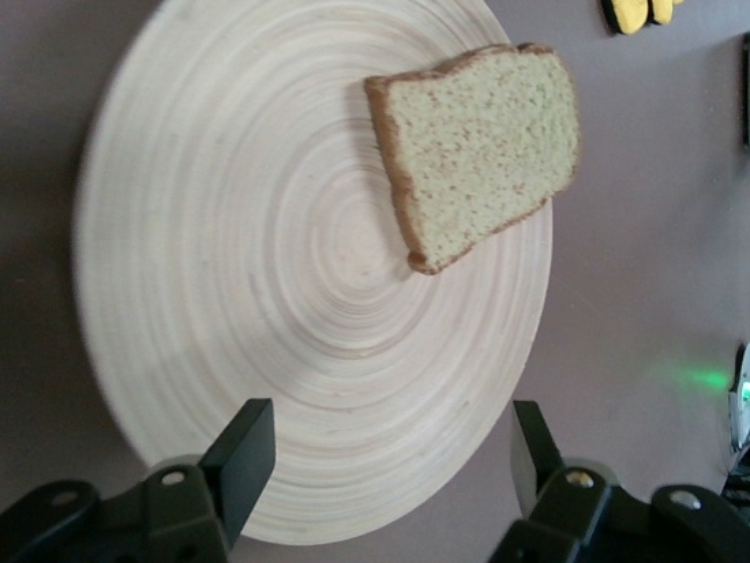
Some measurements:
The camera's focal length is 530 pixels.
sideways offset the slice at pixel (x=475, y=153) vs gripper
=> 4.0 centimeters right
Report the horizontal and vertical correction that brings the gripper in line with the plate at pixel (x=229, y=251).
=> 7.5 centimeters left, 5.2 centimeters up
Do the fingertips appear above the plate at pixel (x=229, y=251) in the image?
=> no
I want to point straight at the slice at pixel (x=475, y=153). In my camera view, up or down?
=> up
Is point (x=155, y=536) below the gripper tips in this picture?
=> yes
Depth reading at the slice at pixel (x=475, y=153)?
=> 31.6 centimeters
